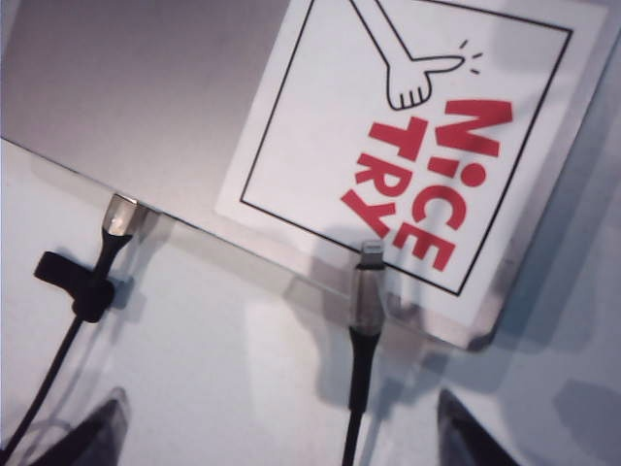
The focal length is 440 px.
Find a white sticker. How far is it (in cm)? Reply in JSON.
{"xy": [418, 135], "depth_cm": 12.8}
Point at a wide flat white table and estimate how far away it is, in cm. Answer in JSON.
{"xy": [233, 388], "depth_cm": 16.6}
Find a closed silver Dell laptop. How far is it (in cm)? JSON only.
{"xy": [136, 96], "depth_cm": 16.7}
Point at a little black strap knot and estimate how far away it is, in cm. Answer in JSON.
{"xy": [81, 282], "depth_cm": 19.2}
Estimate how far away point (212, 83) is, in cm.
15.5
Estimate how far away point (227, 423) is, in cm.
16.6
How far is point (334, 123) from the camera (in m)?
0.138
